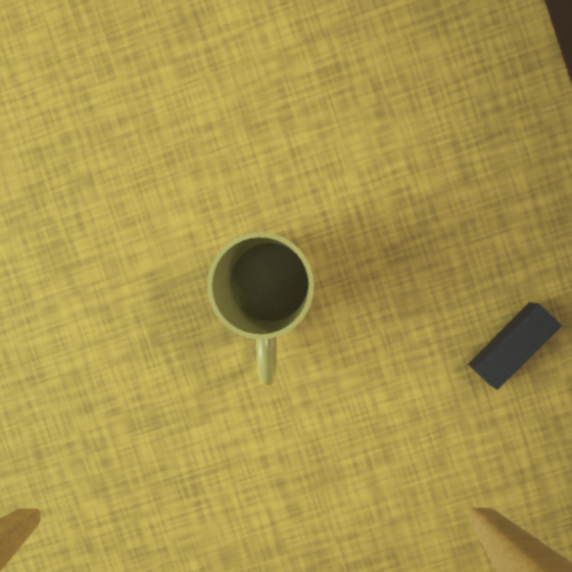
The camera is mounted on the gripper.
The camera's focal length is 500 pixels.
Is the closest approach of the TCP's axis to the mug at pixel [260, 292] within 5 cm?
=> Yes.
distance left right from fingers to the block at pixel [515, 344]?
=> Right by 16.6 cm.
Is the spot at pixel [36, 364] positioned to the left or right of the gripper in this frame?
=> Left.
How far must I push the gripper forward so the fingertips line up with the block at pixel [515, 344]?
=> ~26.8 cm.
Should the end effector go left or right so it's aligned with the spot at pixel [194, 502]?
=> Left.
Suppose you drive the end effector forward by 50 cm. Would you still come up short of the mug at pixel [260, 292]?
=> No.
